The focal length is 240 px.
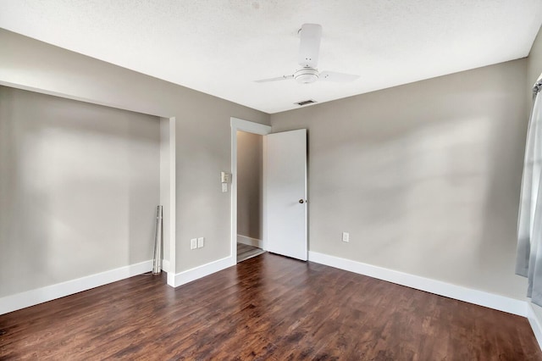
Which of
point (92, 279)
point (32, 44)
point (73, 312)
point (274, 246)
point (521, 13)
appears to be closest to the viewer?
point (521, 13)

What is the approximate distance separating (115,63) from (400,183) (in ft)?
11.1

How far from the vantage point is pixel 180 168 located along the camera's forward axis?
117 inches

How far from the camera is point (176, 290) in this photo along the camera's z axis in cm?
282

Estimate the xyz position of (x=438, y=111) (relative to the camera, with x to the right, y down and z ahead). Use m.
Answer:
(1.86, -0.77, 2.71)

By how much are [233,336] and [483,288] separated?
8.30ft

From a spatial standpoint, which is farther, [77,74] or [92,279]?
[92,279]

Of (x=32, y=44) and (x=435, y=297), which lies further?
(x=435, y=297)

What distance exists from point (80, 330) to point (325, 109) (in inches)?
146

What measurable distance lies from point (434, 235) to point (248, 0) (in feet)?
9.53

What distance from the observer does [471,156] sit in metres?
2.52

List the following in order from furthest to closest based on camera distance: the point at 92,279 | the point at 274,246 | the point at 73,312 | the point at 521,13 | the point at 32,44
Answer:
1. the point at 274,246
2. the point at 92,279
3. the point at 73,312
4. the point at 32,44
5. the point at 521,13

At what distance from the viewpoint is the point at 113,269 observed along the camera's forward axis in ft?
9.87

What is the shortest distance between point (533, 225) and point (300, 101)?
2761 mm

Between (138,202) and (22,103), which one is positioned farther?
(138,202)

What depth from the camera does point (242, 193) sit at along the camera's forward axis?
4.81 m

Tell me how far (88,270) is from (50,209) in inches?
31.9

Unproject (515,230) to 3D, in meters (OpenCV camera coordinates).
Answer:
(2.34, 0.48, 2.33)

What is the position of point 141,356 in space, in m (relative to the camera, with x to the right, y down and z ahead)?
(-0.94, 1.28, 1.77)

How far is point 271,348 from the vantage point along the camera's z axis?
1864 millimetres

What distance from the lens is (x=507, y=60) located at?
2324 millimetres

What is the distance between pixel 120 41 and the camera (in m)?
1.98

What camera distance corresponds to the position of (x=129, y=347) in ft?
6.10
